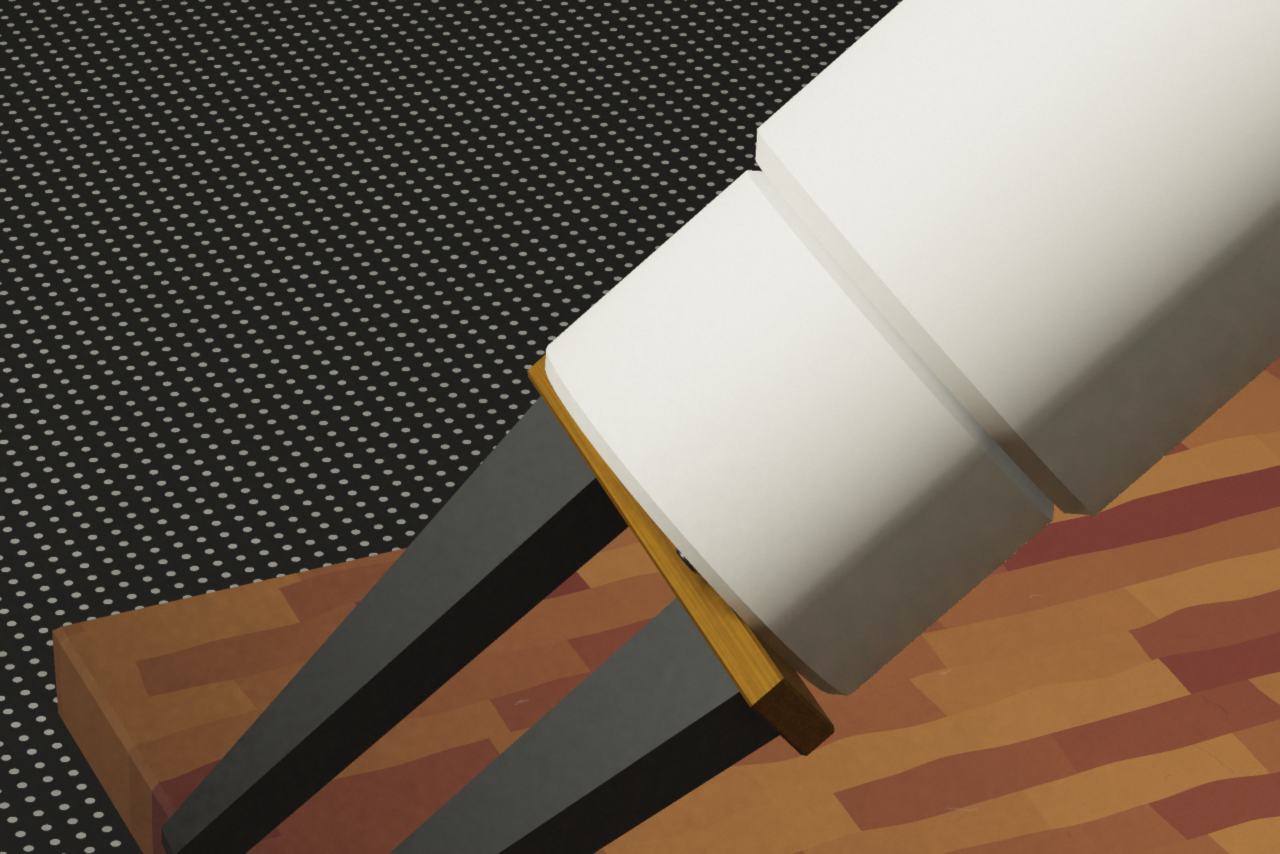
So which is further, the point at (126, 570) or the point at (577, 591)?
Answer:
The point at (126, 570).
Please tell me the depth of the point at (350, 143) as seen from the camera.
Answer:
Roughly 2.77 m.
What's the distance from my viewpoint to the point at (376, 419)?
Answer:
Roughly 2.46 m.
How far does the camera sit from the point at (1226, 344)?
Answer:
Roughly 0.58 m.
